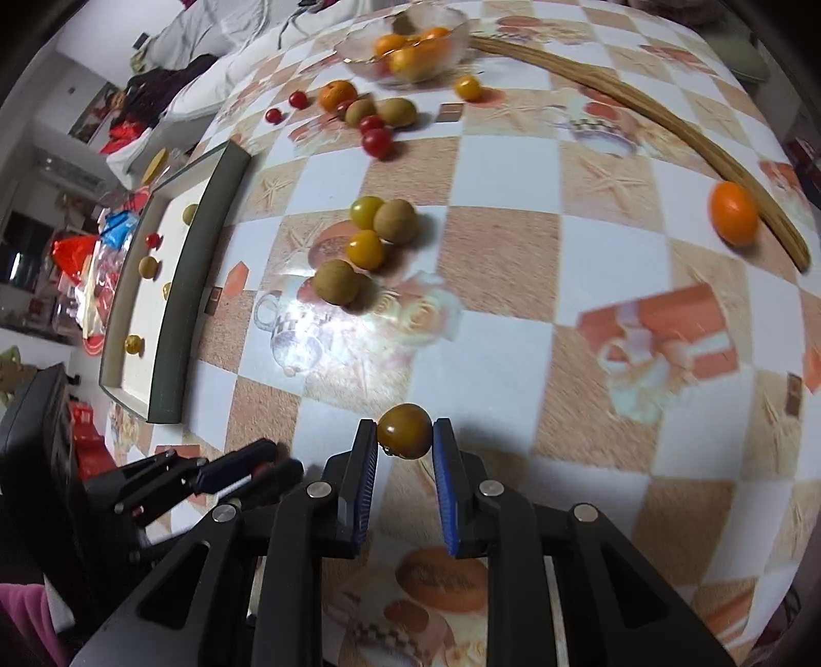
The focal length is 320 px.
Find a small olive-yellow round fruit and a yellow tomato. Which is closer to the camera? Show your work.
Small olive-yellow round fruit: pixel (403, 429), depth: about 11.5 cm
Yellow tomato: pixel (468, 89), depth: about 16.9 cm
Compare the depths: 11.5 < 16.9
Answer: small olive-yellow round fruit
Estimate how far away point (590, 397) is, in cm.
12.8
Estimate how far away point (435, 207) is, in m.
0.17
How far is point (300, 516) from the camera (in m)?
0.07
